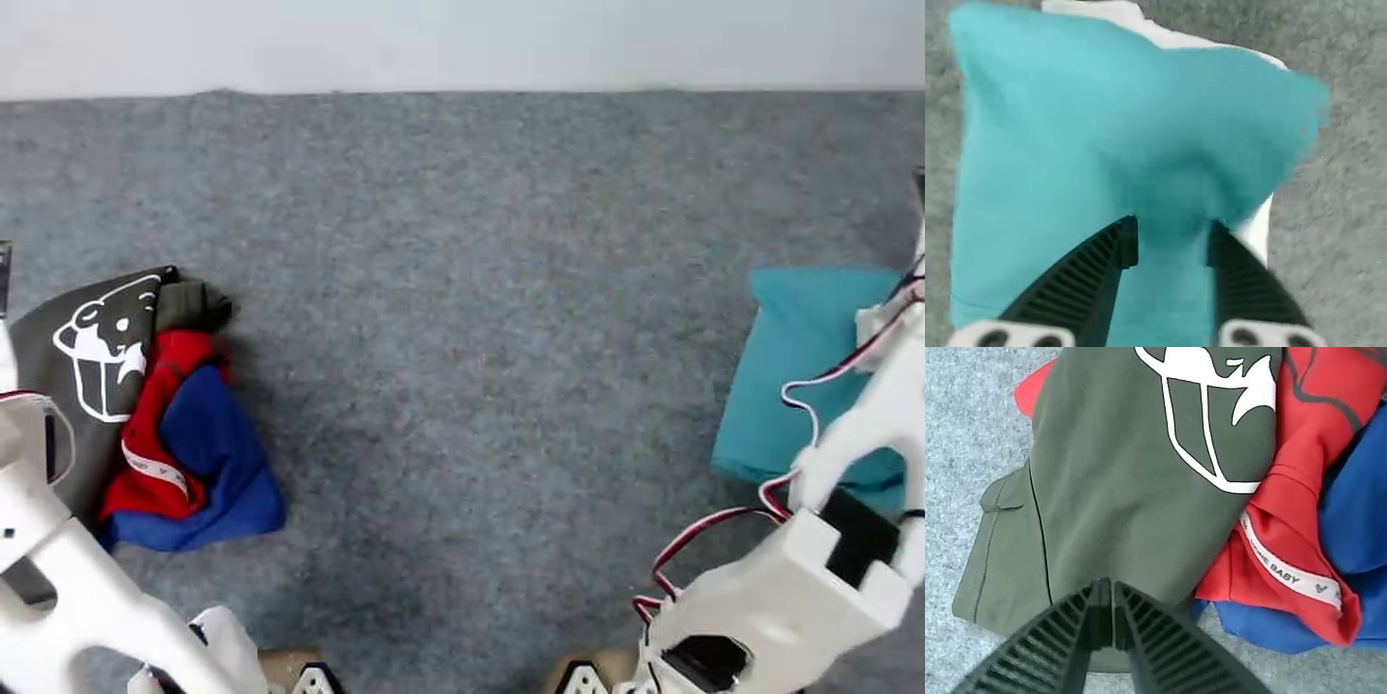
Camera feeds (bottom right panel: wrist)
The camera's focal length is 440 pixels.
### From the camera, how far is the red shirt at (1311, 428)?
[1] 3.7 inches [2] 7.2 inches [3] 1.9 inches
[2] 7.2 inches

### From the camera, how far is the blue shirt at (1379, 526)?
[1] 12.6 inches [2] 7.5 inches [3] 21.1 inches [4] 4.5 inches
[2] 7.5 inches

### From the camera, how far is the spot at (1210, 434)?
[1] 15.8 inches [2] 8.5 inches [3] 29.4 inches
[2] 8.5 inches

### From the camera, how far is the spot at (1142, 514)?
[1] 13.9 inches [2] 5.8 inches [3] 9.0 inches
[3] 9.0 inches

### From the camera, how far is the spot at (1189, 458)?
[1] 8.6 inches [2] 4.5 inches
[1] 8.6 inches

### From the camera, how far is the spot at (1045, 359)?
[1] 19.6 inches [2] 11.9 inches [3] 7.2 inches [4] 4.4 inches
[2] 11.9 inches

